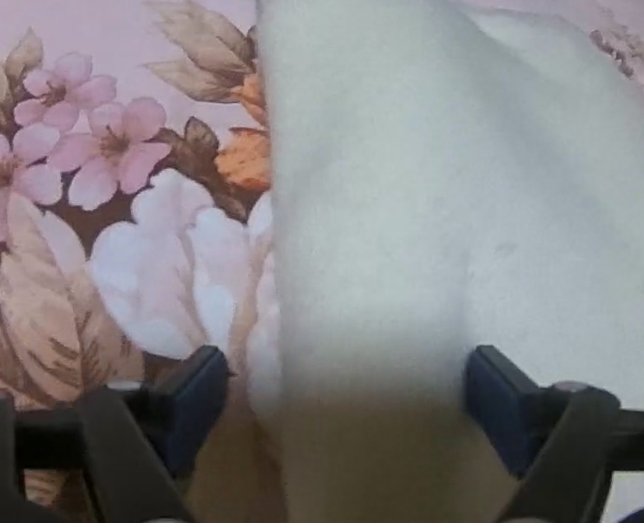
Q1. Looking at this photo, is the spot at pixel (147, 474) or the spot at pixel (434, 148) farther from where the picture was taken?
A1. the spot at pixel (434, 148)

Q2. What is the depth value of the spot at pixel (207, 334), in cm?
A2. 16.8 cm

Q3. Is the spot at pixel (198, 415) farther from the camera than the garment seen at (446, 167), or is it the other way around?
A3. the garment seen at (446, 167)

Q4. Which one is closer to the lens, the spot at pixel (257, 108) or the spot at pixel (553, 245), in this image?
A4. the spot at pixel (553, 245)

Q5. What's the as-the-crow-flies distance from the garment seen at (446, 167) to the spot at pixel (257, 108), in cm?
A5. 9.0 cm

